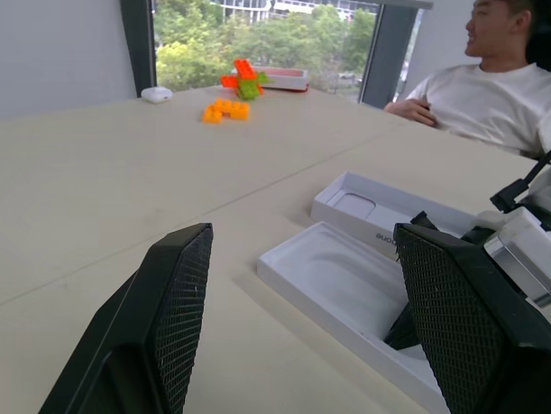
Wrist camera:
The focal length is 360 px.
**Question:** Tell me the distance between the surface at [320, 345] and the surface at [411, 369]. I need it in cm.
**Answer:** It comes to 6 centimetres.

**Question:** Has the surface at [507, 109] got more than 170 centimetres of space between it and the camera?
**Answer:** no

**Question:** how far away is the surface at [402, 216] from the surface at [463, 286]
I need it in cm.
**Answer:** Just about 33 centimetres.

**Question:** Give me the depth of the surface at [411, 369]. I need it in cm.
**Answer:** Looks like 23 centimetres.

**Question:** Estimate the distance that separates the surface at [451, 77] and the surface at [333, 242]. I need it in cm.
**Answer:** About 88 centimetres, straight-line.

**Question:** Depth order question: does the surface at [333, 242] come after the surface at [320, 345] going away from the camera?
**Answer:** yes

